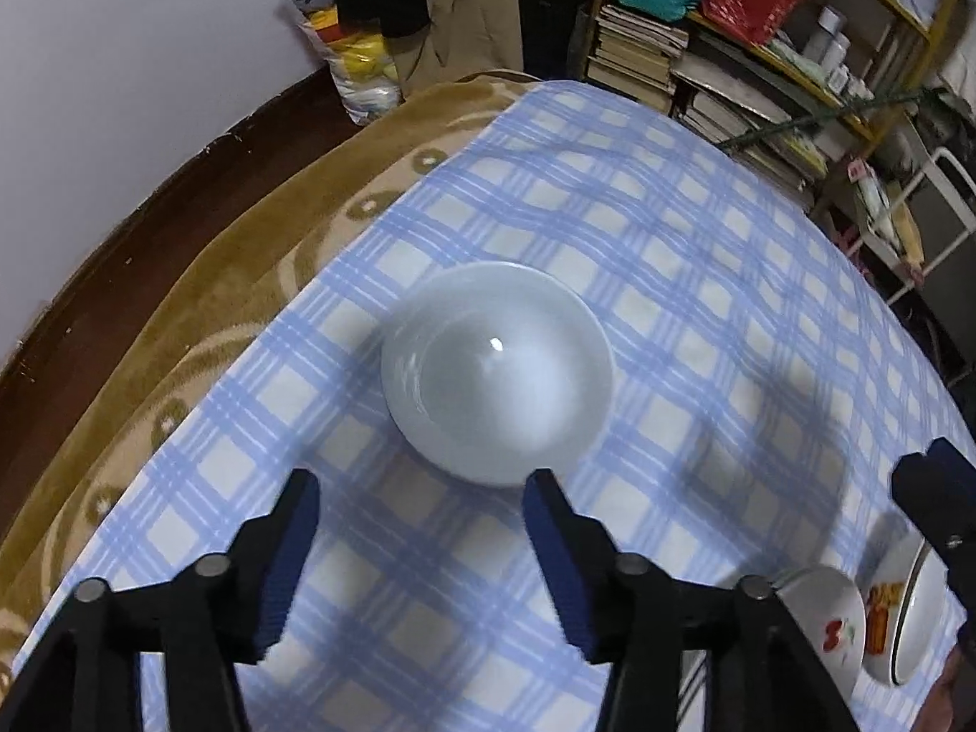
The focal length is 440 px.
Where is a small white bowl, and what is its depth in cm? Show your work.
Location: (498, 372)
Endpoints: (475, 263), (519, 484)
Apparent size = √((519 - 475)² + (484 - 263)²) = 225 px
Physical size ≈ 11.0 cm
Distance from the camera = focal length · physical size / apparent size = 440 · 11.0 / 225 = 21.5 cm
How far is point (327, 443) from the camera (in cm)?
24.2
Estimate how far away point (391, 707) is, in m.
0.179
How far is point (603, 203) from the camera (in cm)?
30.4
